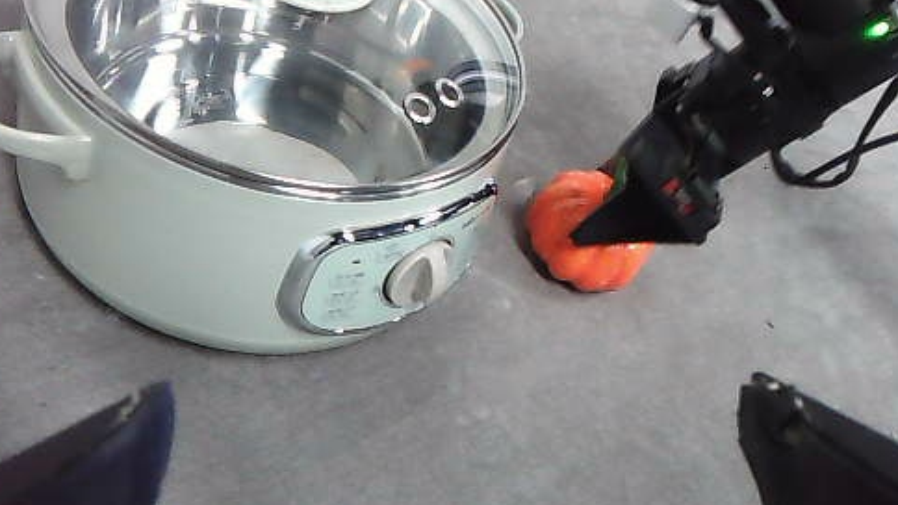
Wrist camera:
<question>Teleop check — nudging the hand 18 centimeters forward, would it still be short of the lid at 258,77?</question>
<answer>yes</answer>
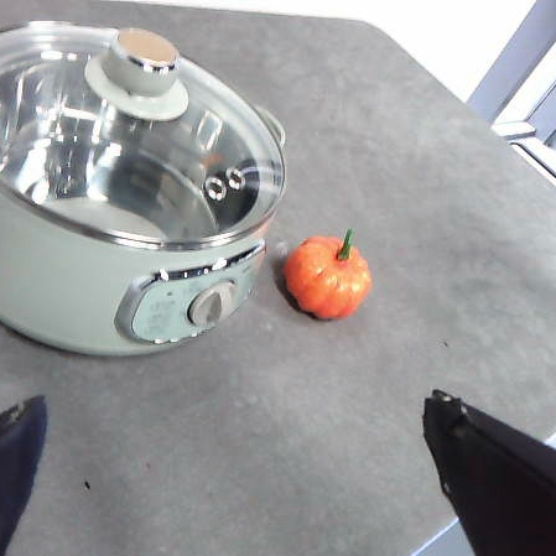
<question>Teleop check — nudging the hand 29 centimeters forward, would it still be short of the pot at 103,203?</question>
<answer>yes</answer>
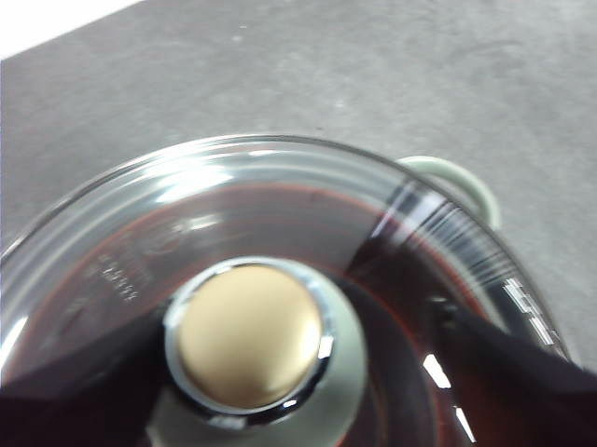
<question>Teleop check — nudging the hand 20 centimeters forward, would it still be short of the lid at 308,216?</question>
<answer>no</answer>
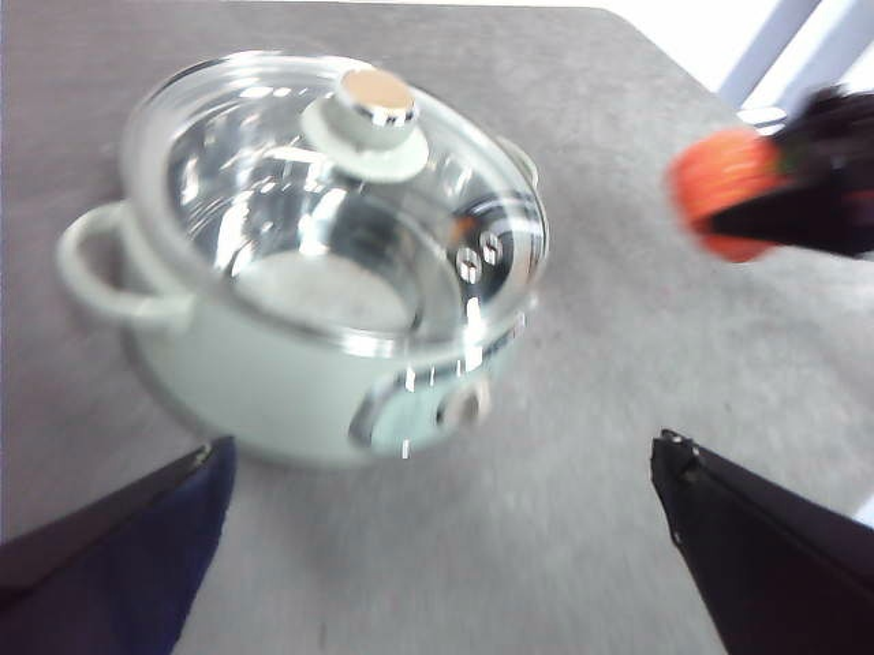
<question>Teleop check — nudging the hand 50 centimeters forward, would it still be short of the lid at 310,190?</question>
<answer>no</answer>
